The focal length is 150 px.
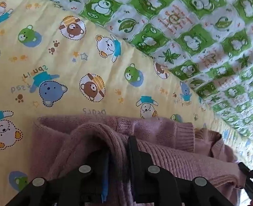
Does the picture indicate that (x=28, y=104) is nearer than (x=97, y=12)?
Yes

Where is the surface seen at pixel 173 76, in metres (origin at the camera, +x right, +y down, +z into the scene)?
(0.080, -0.045, 0.249)

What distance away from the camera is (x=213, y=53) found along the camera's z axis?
0.667ft

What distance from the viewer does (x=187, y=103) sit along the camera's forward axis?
0.260 m

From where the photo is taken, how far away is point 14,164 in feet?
0.349

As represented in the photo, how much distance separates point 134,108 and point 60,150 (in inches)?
4.22

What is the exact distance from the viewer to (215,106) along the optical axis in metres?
0.332

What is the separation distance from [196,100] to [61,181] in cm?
27.7

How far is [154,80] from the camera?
0.222 metres

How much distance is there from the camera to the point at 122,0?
160 millimetres

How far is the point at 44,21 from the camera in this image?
0.145 meters

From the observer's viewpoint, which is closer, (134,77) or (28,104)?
(28,104)

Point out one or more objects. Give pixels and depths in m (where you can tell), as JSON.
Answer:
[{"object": "bulging green-and-white quilt", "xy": [171, 7], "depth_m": 0.159}, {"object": "padded yellow bear-print quilt", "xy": [22, 57], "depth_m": 0.127}, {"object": "mauve knit sweater", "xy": [171, 152]}]

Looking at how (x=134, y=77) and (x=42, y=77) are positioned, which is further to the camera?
(x=134, y=77)

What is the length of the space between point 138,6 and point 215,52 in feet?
0.448

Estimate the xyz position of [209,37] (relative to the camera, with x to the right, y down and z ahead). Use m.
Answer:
(0.119, -0.091, 0.182)

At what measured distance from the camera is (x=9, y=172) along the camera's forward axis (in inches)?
3.99

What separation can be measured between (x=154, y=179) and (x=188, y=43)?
196 millimetres
